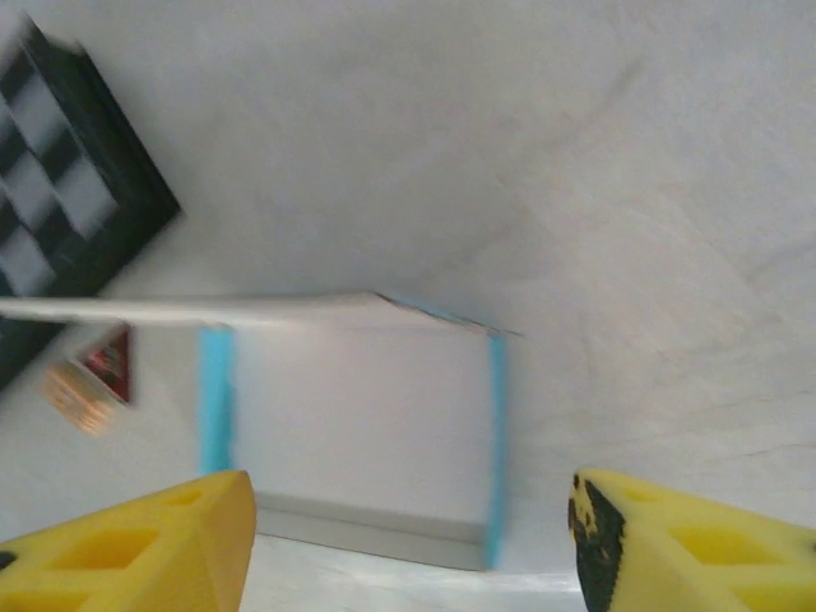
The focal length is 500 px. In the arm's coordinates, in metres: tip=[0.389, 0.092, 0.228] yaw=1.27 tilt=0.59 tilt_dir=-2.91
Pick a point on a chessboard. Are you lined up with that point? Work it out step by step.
Chessboard: at (64, 205)
Spot straight below the gripper: (526, 380)
Gap right in the image ~ -0.320 m
Gap up in the image ~ 0.125 m
Image right, in the arm's axes = (cos(yaw), sin(yaw)) = (cos(1.27), sin(1.27)) = (0.296, 0.955)
Image up, in the arm's axes = (-sin(yaw), cos(yaw)) = (-0.955, 0.296)
Move = gap right * image right + gap up * image up = -0.320 * (0.296, 0.955) + 0.125 * (-0.955, 0.296) = (-0.214, -0.269) m
Goal = tip + move = (0.389, 0.092) + (-0.214, -0.269) = (0.175, -0.177) m
Length of the move = sqrt((-0.214)**2 + (-0.269)**2) = 0.344 m
Lined up (within 0.02 m)? 0.344 >= 0.02, so no
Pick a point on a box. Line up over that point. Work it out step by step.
Box: at (358, 422)
Spot straight below the gripper: (526, 380)
Gap right in the image ~ -0.108 m
Gap up in the image ~ -0.030 m
Image right, in the arm's axes = (cos(yaw), sin(yaw)) = (cos(1.27), sin(1.27)) = (0.296, 0.955)
Image up, in the arm's axes = (-sin(yaw), cos(yaw)) = (-0.955, 0.296)
Move = gap right * image right + gap up * image up = -0.108 * (0.296, 0.955) + (-0.030) * (-0.955, 0.296) = (-0.003, -0.112) m
Goal = tip + move = (0.389, 0.092) + (-0.003, -0.112) = (0.386, -0.020) m
Length of the move = sqrt((-0.003)**2 + (-0.112)**2) = 0.112 m
Lined up before moving (within 0.02 m)? 0.112 >= 0.02, so no
